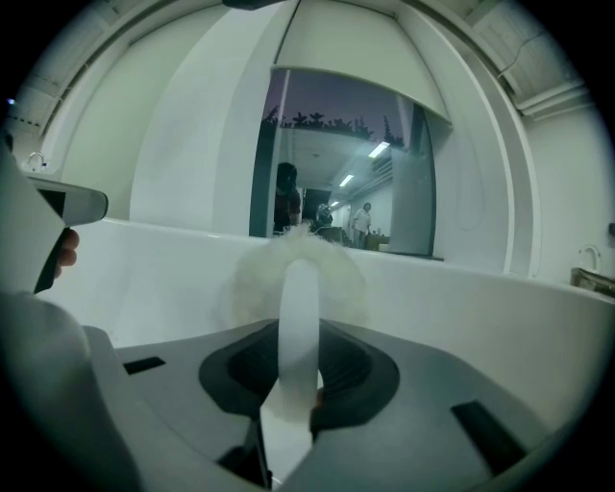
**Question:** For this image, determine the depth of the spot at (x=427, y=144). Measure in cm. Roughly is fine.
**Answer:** 58 centimetres

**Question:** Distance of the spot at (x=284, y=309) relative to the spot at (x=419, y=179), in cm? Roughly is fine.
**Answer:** 96 centimetres

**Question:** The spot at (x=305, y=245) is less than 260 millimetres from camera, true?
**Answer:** yep

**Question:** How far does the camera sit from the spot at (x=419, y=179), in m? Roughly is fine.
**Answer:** 0.65 metres

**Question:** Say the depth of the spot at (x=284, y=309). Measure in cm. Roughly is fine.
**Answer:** 10 centimetres

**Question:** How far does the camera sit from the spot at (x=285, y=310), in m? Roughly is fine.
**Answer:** 0.10 metres

